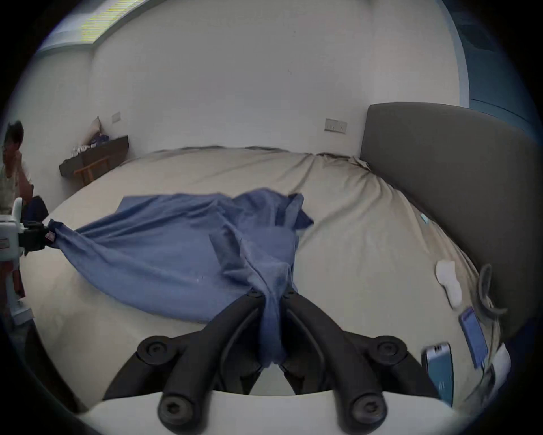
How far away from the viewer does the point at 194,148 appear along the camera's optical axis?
119.5cm

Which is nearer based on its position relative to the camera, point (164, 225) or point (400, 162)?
point (164, 225)

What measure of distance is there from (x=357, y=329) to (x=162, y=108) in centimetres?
178.9

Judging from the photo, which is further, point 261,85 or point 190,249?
point 261,85

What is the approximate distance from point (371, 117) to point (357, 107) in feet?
0.532

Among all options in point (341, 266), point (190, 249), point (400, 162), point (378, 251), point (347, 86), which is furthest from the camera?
point (347, 86)

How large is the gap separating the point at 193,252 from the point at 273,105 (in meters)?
1.200

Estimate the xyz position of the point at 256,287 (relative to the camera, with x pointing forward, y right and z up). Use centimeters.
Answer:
(10.2, -1.0, -4.7)

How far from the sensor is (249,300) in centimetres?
8.7

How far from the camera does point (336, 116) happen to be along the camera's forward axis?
1.029 metres

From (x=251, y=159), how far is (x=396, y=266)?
2.807 feet

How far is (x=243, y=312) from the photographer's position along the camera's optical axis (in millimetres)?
75

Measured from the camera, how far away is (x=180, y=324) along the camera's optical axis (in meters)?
0.157

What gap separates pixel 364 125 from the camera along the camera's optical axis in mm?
1008

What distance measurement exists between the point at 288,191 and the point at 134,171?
955mm

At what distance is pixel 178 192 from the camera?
49.6cm

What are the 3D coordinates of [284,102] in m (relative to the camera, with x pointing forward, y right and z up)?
(1.005, 0.102, 0.867)

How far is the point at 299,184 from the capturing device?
596mm

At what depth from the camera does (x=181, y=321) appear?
0.161m

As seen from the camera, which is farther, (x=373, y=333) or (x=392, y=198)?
(x=392, y=198)

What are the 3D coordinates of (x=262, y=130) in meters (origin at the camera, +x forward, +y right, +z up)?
(1.144, -0.071, 0.680)

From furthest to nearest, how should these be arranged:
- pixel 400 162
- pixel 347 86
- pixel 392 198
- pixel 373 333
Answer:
pixel 347 86, pixel 400 162, pixel 392 198, pixel 373 333

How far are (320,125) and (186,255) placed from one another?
1.263 metres
